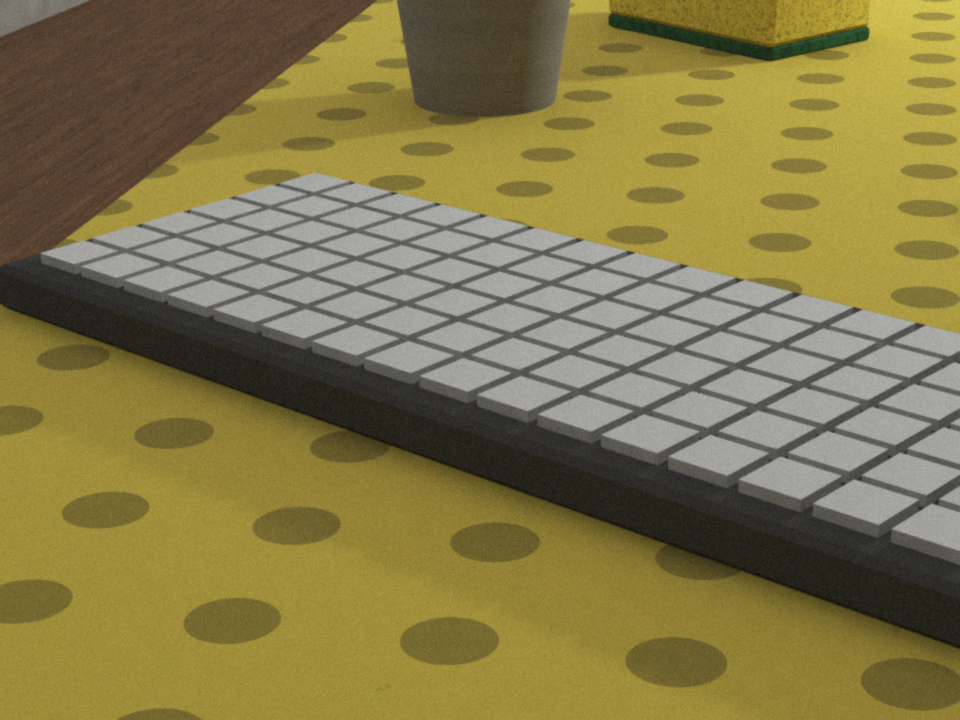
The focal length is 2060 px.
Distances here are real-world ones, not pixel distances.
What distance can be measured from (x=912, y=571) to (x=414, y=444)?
0.447 feet

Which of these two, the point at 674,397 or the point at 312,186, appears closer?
the point at 674,397

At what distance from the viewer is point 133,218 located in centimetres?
68.9

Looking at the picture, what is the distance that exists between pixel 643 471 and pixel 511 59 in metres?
0.37

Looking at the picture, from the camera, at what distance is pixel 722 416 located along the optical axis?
0.48 metres

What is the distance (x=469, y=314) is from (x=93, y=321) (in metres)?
0.11

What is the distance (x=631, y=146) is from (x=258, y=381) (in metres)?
0.28

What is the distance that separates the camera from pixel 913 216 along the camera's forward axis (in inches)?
26.80

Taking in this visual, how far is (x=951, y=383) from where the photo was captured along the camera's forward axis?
0.50m

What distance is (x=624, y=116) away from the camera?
0.81 meters

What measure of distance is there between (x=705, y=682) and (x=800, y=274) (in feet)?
0.82

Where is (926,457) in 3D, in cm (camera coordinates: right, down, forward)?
(9.9, 2.2, 45.7)

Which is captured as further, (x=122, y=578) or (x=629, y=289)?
(x=629, y=289)

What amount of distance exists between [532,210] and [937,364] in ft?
0.70

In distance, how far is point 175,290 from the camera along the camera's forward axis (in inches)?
22.43

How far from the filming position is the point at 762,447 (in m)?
0.46

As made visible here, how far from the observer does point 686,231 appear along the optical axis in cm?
66.8

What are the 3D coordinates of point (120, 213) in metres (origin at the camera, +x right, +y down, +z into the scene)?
(-0.121, -0.049, 0.695)

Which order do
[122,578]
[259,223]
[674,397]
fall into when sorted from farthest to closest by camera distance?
[259,223]
[674,397]
[122,578]

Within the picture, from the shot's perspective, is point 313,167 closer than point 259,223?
No

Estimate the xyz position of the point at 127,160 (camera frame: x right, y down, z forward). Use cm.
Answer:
(-63.5, -35.9, 370.3)

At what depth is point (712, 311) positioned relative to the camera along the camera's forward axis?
0.55 metres

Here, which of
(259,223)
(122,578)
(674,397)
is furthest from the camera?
(259,223)
